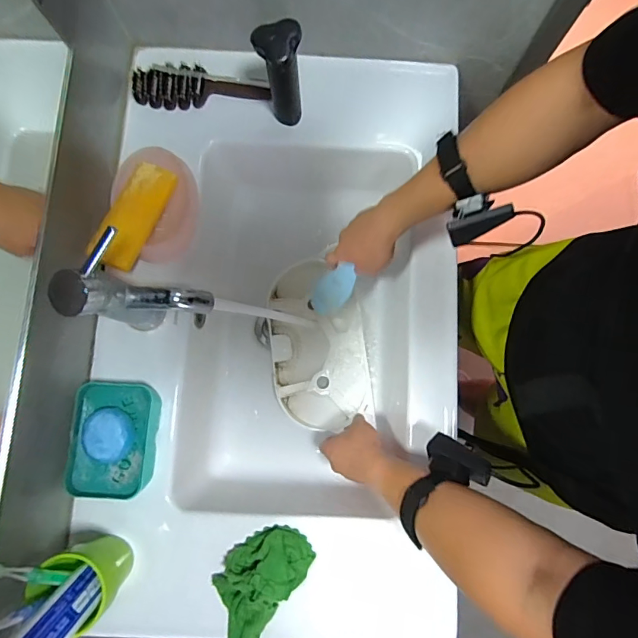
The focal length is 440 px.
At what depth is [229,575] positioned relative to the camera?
0.53m

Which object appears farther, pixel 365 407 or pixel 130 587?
pixel 365 407

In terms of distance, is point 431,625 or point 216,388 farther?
point 216,388

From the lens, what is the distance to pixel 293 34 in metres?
0.50

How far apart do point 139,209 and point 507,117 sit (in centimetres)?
43.7

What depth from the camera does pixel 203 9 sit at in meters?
0.58

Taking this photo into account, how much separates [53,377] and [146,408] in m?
0.12

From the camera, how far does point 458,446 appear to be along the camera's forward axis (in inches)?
19.20

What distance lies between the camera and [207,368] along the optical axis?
72.0 centimetres

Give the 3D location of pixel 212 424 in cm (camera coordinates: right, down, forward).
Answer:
(-16.4, 16.5, 69.6)

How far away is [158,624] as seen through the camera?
54.5 cm

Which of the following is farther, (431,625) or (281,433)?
(281,433)

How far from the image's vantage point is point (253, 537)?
555mm

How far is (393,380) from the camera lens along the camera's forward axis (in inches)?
26.43

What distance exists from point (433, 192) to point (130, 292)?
35.0 centimetres

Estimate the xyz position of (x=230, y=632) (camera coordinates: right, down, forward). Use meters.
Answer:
(-0.105, 0.375, 0.538)

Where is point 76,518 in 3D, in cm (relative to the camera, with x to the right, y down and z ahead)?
(-29.6, 24.4, 55.7)

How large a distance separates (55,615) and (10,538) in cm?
10.4

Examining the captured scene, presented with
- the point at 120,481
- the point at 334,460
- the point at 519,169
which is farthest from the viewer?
the point at 334,460

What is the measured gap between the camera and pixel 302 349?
71.3 cm

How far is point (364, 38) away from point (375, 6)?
0.05m

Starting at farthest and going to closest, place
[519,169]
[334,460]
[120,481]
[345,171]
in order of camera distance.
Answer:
1. [345,171]
2. [334,460]
3. [120,481]
4. [519,169]
